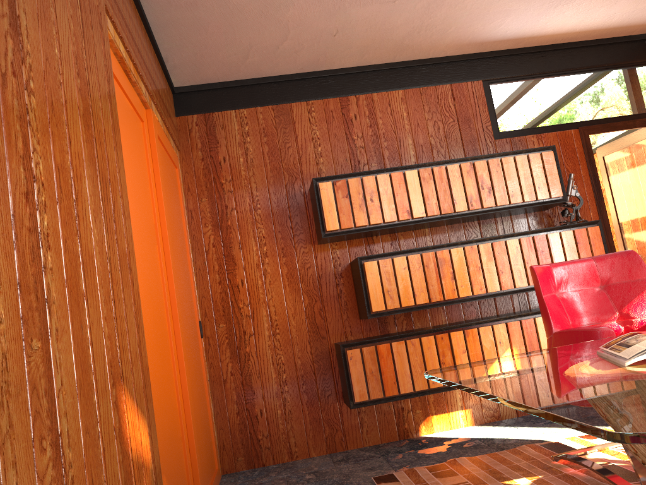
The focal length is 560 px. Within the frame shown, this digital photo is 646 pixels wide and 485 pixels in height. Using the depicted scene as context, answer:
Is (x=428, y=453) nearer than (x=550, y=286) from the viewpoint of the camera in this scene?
No

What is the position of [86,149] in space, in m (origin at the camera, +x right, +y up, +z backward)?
(-0.64, 0.25, -1.51)

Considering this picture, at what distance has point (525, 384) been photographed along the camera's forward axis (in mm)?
1377

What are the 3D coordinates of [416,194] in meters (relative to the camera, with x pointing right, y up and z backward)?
(0.60, 0.31, -3.59)

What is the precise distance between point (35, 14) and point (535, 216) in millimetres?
3485

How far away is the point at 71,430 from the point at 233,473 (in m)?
2.63

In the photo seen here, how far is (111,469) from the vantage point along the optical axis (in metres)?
1.32

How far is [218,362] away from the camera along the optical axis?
143 inches

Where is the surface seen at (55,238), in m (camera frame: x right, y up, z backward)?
(-0.57, 0.01, -1.18)

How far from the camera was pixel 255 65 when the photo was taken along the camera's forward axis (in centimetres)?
372

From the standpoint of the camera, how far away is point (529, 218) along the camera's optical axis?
156 inches

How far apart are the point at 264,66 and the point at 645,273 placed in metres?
2.58

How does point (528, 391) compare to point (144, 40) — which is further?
point (144, 40)

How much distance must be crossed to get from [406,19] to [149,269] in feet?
7.24

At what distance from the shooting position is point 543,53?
4167 millimetres

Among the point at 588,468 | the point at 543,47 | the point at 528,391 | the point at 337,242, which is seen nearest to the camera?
the point at 528,391

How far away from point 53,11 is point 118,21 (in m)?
0.91

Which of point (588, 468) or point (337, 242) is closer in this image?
point (588, 468)

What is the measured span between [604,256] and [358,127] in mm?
1844

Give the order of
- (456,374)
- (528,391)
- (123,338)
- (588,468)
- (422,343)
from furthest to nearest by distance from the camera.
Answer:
(422,343), (588,468), (456,374), (123,338), (528,391)

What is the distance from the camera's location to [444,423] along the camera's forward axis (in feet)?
12.2

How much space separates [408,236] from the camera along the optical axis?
3.87m

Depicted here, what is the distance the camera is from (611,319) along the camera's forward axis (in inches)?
108
